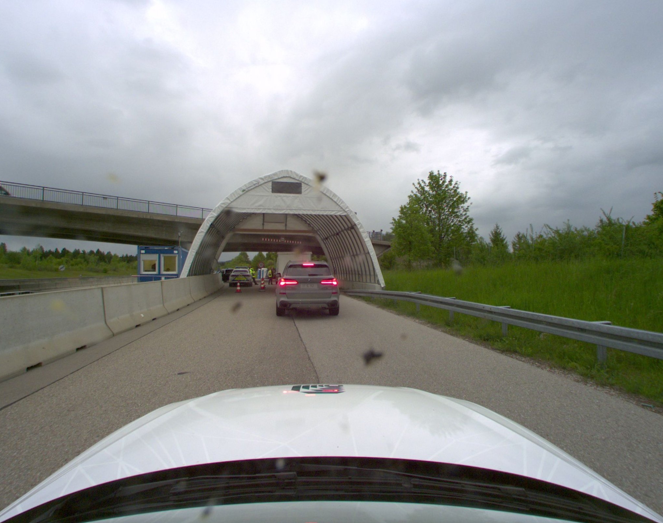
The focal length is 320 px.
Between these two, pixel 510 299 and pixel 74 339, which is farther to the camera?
pixel 510 299

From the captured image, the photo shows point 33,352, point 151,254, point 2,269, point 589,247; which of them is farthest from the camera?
point 2,269

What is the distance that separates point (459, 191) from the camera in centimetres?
3185

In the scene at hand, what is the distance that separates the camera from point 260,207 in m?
16.4

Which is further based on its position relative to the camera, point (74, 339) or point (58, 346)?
point (74, 339)

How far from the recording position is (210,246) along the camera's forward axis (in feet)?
69.1

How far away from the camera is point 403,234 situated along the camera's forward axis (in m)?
27.8

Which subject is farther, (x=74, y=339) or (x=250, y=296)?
(x=250, y=296)

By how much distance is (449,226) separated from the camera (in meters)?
31.7

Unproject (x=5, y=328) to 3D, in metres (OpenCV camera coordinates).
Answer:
(-4.84, 0.98, 4.41)

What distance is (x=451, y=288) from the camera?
40.7 ft

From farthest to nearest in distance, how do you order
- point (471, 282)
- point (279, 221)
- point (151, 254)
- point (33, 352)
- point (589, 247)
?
point (279, 221) → point (151, 254) → point (589, 247) → point (471, 282) → point (33, 352)

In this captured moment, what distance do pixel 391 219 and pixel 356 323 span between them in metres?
21.0

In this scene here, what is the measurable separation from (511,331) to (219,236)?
789 inches

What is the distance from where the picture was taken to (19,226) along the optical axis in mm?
27571

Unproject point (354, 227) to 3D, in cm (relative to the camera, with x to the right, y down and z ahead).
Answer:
(134, -200, 1903)

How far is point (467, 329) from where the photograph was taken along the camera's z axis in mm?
7594

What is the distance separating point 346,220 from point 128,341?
14460 millimetres

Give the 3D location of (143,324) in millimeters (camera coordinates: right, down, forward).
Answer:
(-5243, 1717, 8487)

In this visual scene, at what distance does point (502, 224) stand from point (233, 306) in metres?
58.7

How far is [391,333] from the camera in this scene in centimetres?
739

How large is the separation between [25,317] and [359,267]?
699 inches

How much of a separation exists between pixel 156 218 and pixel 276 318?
2502 cm
